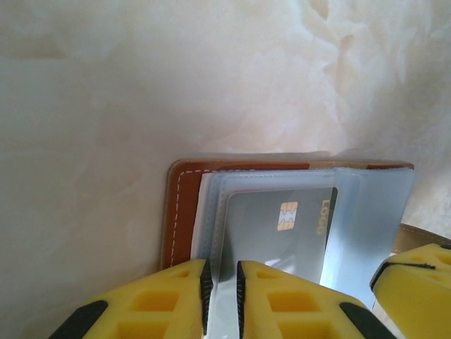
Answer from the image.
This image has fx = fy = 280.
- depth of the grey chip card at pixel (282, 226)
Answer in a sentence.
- I'd say 4.3 inches.
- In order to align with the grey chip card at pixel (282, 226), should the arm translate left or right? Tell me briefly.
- Hmm, right.
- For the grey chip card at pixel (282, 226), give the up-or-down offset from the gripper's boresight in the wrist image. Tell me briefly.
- Approximately 0.2 inches up.
